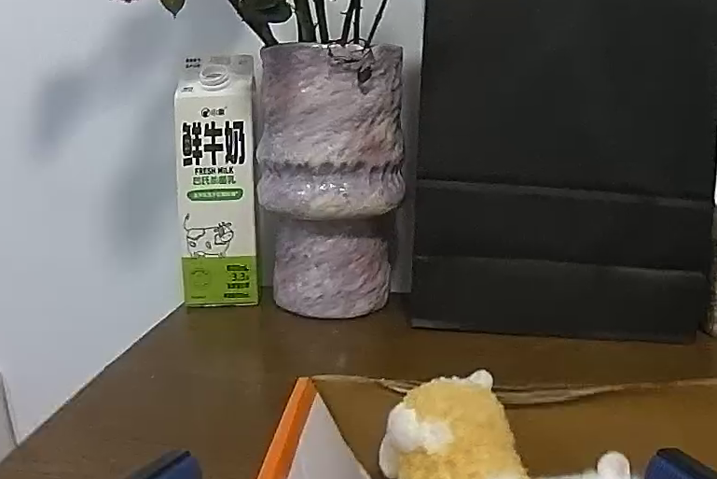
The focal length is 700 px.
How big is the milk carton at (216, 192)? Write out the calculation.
Actual span: about 23.5 cm
Edges: (212, 56), (220, 305)
Apparent span = sqrt((220 - 212)^2 + (305 - 56)^2) = 249 px
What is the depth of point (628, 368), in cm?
54.0
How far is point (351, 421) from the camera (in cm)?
34.6
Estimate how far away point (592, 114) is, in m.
0.551
